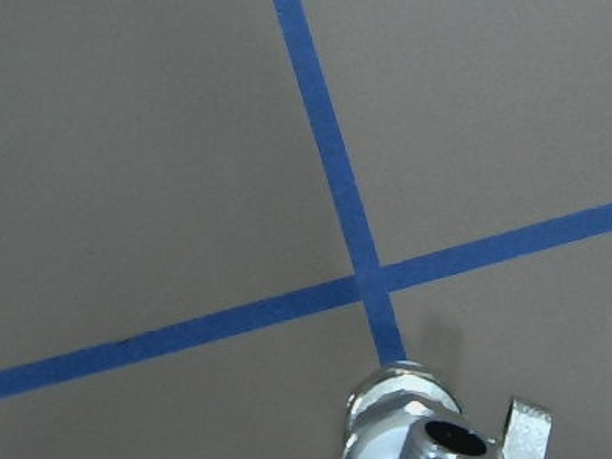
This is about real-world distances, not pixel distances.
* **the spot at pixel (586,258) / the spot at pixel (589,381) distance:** 5 centimeters
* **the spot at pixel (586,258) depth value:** 26 centimeters
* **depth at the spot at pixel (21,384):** 29 centimeters
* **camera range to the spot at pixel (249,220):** 27 centimeters
